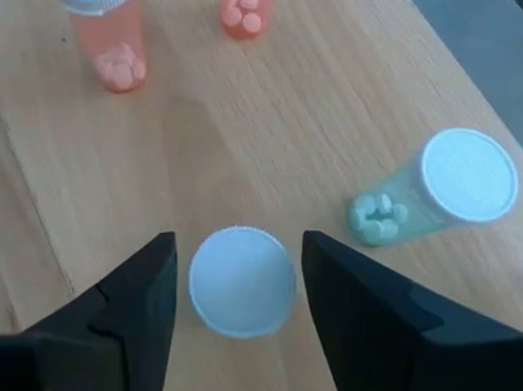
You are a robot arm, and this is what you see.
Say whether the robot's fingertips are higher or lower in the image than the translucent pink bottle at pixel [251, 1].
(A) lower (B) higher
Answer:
A
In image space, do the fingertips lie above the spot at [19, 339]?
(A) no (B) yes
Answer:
B
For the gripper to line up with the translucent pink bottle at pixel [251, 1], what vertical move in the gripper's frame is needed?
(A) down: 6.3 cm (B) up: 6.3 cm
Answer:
B
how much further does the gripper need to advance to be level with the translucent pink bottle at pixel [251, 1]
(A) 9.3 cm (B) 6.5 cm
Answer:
A
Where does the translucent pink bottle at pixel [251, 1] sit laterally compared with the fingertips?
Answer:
Right: 0.8 cm
